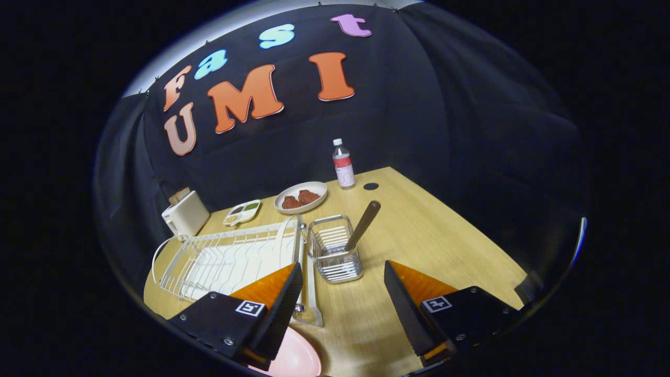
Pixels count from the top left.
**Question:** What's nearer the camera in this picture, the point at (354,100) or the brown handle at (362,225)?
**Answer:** The brown handle at (362,225).

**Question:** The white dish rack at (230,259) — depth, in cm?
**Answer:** 32.3 cm.

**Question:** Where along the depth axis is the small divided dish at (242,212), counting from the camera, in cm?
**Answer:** 54.5 cm.

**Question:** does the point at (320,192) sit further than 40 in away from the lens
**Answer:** No.

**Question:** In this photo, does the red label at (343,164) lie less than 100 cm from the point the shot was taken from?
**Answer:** Yes.

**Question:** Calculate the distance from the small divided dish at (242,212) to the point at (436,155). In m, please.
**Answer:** 0.876 m.

